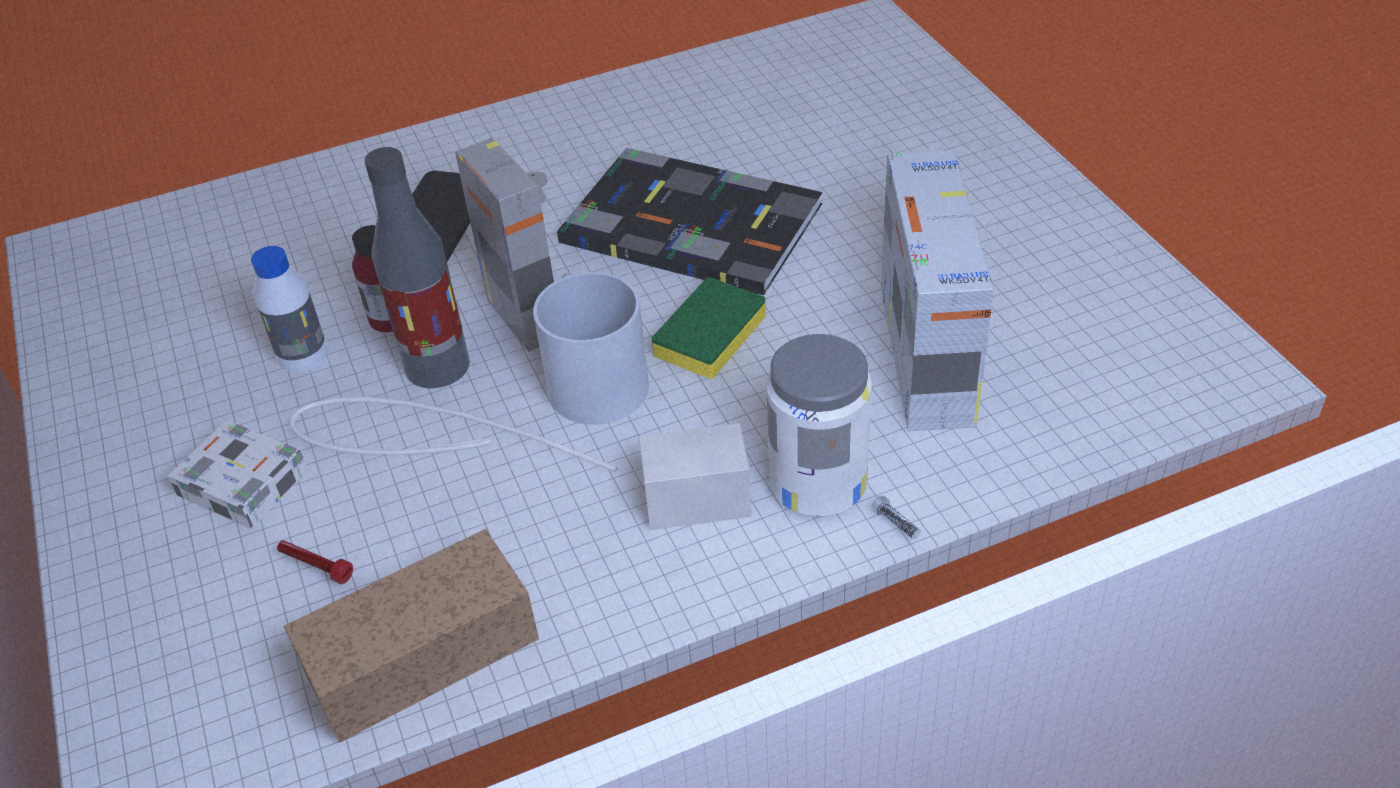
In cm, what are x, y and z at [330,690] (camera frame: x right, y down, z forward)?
(-25.5, 20.5, 95.1)

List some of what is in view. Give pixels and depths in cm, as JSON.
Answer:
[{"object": "bottle", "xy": [414, 279], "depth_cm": 115.8}, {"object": "mug", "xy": [596, 365], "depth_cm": 115.4}]

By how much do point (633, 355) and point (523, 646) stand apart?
0.271m

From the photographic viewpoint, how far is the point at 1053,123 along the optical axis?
9.174 ft

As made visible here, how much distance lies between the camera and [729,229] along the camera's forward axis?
1364 mm

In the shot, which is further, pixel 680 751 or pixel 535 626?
pixel 535 626

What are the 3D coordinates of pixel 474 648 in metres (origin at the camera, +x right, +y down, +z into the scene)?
(-0.165, 0.186, 1.009)

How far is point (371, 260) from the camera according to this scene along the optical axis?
1252 mm

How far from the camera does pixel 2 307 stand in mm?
2562

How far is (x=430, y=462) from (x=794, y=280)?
0.391 meters

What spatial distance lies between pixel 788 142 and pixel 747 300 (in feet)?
0.954

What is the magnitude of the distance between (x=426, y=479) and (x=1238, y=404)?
27.40 inches

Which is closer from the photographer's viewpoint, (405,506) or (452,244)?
(405,506)

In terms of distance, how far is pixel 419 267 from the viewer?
1.152 metres

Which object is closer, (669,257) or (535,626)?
(535,626)

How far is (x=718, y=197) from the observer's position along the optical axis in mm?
1402

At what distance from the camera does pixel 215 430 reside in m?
1.186

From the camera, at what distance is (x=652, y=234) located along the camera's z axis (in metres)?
1.365
